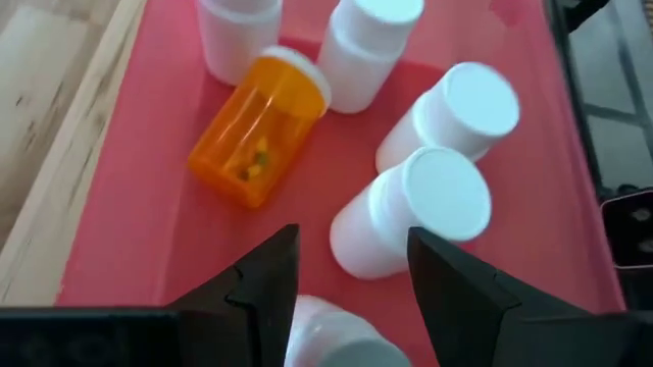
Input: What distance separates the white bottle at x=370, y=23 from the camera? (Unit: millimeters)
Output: ~140 mm
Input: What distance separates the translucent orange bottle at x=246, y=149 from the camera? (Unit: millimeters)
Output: ~147 mm
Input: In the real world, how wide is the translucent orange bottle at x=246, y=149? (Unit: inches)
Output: ~1.6 in
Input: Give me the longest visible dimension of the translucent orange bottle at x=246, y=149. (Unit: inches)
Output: ~2.8 in
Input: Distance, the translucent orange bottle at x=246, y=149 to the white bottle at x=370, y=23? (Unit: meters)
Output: ~0.076 m
